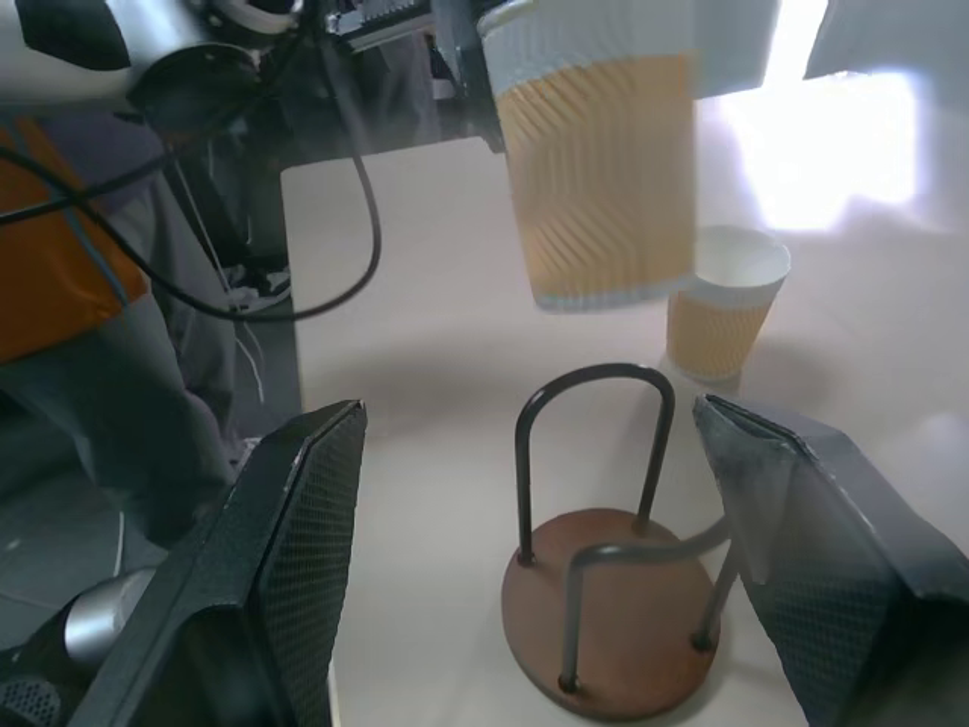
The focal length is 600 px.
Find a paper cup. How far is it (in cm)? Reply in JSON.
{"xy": [715, 318], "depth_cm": 36.1}
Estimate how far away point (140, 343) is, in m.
0.68
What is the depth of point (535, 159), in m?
0.17
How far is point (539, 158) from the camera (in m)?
0.16
